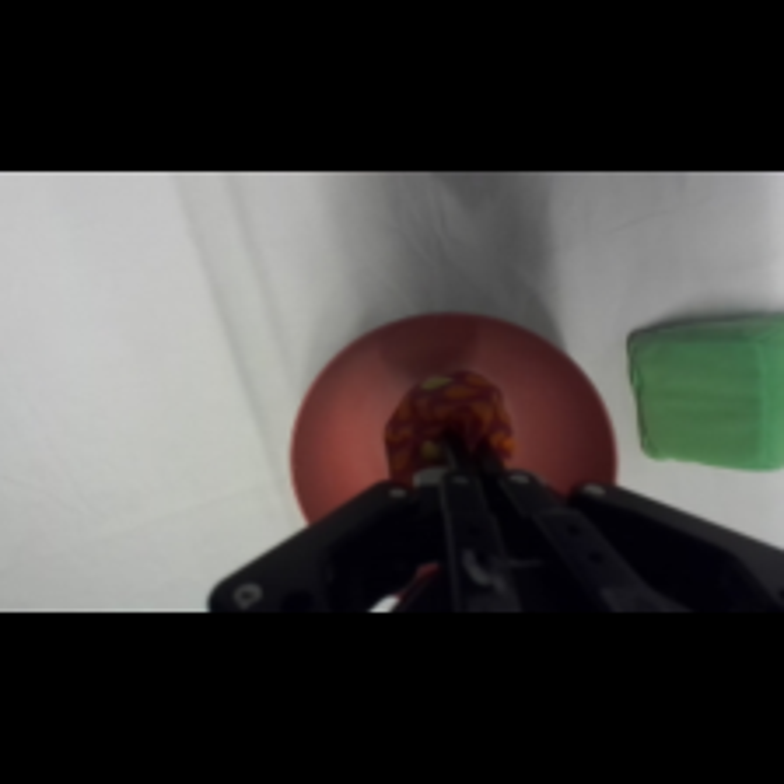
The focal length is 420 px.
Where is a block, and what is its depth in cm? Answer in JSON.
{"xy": [708, 390], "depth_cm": 22.5}
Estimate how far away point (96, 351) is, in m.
0.30
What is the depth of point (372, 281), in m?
0.26
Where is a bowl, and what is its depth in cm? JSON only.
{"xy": [351, 439], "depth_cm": 28.3}
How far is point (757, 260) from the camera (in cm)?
23.6
